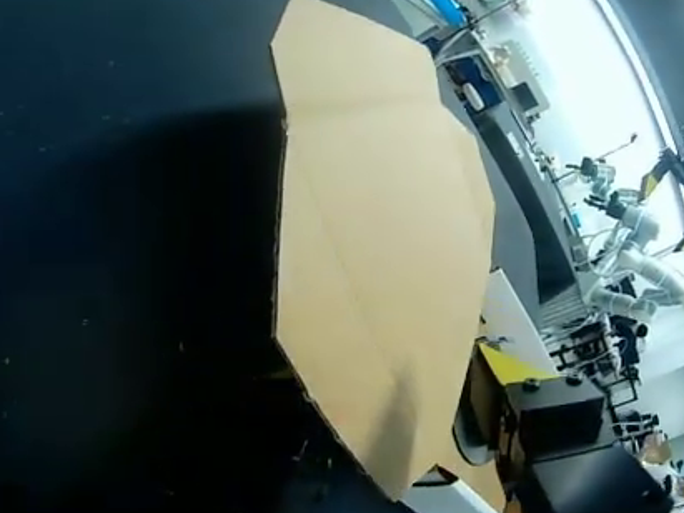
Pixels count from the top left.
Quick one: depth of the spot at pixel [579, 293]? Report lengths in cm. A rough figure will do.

167 cm.

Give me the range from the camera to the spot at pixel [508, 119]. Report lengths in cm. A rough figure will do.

It's roughly 137 cm from the lens.

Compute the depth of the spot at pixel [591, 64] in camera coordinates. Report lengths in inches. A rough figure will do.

Approximately 121 in.

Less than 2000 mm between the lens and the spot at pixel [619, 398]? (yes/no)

No.

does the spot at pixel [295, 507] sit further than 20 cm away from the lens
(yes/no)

No.

